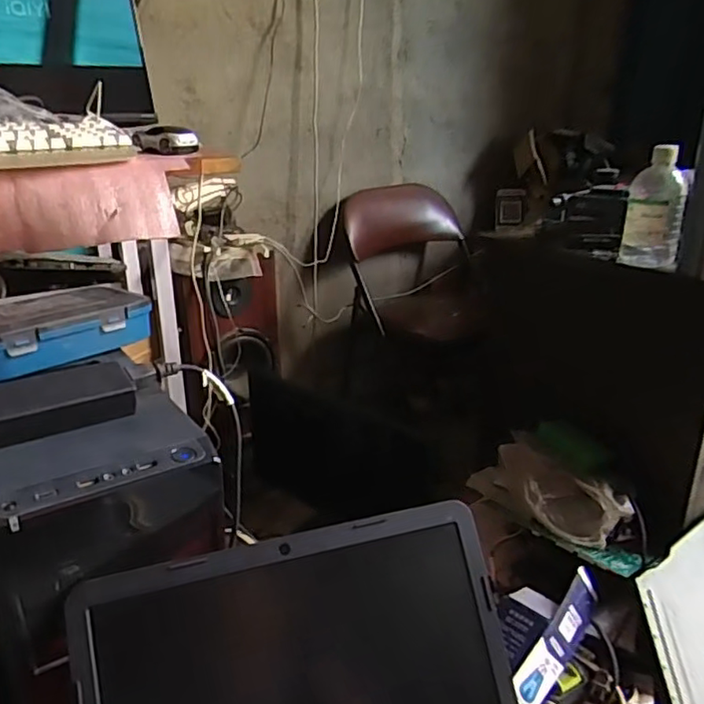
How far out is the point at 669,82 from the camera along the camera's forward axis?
108.2 centimetres

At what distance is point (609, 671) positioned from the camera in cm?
78.2

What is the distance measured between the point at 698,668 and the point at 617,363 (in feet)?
1.346

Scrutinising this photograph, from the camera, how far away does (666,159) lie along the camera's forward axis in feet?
2.372

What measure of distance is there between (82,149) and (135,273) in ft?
1.644

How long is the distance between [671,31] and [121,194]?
0.927m

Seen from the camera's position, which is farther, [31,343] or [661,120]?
[661,120]

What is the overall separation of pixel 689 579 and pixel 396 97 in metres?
1.147

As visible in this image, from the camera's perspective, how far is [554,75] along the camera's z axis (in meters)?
1.343

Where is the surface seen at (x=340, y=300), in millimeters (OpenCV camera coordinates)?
(-30, -133, 1574)

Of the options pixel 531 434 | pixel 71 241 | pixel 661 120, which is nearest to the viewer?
pixel 71 241

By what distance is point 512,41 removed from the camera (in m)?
1.379

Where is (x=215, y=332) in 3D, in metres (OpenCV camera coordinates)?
(-0.282, -0.040, 1.237)

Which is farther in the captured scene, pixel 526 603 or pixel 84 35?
pixel 84 35

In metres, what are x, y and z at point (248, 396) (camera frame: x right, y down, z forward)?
(-0.239, 0.101, 1.377)

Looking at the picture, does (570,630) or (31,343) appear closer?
(31,343)

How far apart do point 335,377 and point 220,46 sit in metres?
0.870

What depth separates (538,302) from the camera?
997mm

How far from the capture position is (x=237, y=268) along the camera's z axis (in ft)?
4.045

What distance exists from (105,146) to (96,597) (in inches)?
20.08

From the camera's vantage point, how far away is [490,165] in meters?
1.552

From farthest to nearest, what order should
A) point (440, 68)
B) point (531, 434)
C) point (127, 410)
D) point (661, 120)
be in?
point (440, 68) → point (661, 120) → point (531, 434) → point (127, 410)

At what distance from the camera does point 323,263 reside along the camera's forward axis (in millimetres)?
1544
